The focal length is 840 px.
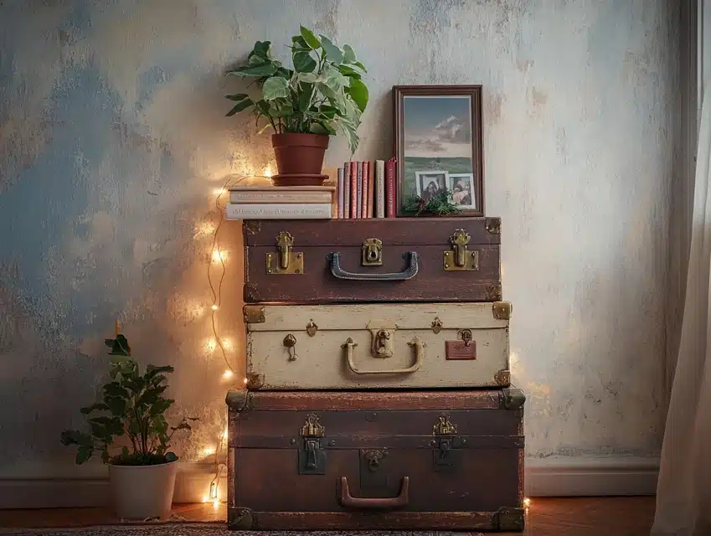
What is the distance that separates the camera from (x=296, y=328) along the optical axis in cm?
271

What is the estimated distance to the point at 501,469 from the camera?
2648 millimetres

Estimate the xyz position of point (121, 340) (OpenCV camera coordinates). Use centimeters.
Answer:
(-80, 25, 289)

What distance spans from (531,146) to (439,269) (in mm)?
707

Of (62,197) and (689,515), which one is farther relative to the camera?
(62,197)

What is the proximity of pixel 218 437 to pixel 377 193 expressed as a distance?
3.55 ft

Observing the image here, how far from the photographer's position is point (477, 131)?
304 cm

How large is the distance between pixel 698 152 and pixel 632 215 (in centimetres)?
49

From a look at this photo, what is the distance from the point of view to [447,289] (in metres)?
2.75

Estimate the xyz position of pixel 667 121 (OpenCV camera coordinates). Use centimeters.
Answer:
(116, -55, 315)

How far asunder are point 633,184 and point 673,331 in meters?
0.57

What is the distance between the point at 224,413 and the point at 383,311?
2.66 feet

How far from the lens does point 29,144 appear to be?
310 centimetres

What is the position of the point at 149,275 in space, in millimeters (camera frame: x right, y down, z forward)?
(-759, 26, 3107)

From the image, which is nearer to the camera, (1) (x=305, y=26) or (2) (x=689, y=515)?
(2) (x=689, y=515)

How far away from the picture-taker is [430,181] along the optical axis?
3.01 m

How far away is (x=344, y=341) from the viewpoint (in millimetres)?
2717

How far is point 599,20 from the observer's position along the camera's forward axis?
312 centimetres

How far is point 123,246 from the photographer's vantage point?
10.2 feet

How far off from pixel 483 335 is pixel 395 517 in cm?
64
